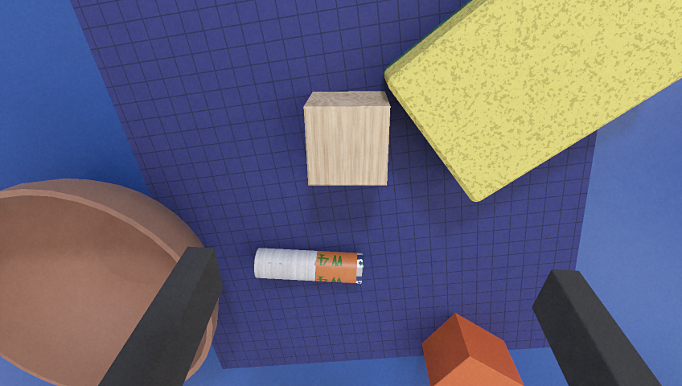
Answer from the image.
Input: Does reaching the sponge at column 532, row 79 mean moving the hand left or right?
Output: right
Input: How far forward is the bowl at column 83, row 275, measured from the fingertips along where the gripper points?
Output: 3.4 inches
Input: Looking at the gripper, is the bowl at column 83, row 275 off to its left or its right?
Output: left
Input: Does the block at column 468, row 356 sit on the left-hand side of the gripper in this picture?
Output: nope
